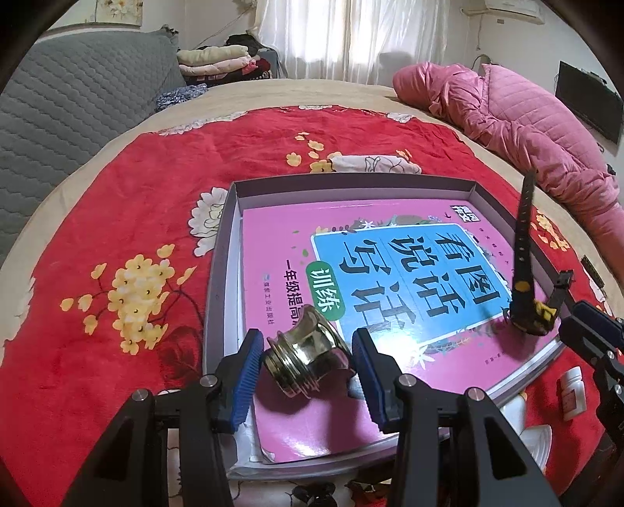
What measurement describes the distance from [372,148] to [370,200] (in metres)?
0.160

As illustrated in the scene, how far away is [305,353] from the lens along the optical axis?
10.2cm

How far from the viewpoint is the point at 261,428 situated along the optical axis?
4.11 inches

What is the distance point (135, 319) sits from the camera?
149 millimetres

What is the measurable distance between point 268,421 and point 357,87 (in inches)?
57.08

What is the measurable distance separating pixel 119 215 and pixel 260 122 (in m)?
0.309

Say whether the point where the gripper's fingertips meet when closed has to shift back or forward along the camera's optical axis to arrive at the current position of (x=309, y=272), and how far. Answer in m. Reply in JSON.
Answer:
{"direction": "forward", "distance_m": 0.045}

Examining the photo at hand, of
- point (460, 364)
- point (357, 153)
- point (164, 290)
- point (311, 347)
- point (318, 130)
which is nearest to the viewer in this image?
point (311, 347)

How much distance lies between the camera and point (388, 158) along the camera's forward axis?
288mm

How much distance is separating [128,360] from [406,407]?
0.576 ft

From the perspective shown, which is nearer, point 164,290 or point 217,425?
point 217,425

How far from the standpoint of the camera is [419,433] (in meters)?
0.052

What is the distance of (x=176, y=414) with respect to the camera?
0.199 feet

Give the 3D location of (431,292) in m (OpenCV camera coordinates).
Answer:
(0.092, 0.015, 0.164)

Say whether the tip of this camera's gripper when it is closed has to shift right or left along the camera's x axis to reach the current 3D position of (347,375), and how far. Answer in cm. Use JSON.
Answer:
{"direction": "right", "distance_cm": 2.2}

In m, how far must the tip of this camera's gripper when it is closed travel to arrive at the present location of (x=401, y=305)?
0.070

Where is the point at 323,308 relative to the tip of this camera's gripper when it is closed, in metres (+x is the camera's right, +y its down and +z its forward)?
(0.009, -0.011, 0.025)

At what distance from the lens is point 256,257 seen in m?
0.183

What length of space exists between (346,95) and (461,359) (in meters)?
1.020

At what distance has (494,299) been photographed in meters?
0.160

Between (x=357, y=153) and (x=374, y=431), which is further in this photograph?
(x=357, y=153)

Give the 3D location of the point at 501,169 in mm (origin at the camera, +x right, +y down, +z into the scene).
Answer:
(505, -272, 432)

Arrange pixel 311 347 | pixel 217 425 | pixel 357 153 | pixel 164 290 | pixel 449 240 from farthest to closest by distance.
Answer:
1. pixel 357 153
2. pixel 449 240
3. pixel 164 290
4. pixel 311 347
5. pixel 217 425

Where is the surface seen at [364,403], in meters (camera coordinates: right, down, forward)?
(0.030, 0.072, 0.116)

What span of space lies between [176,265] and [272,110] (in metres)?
0.464

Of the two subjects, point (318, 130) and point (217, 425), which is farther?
point (318, 130)

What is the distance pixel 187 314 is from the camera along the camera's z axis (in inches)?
5.75
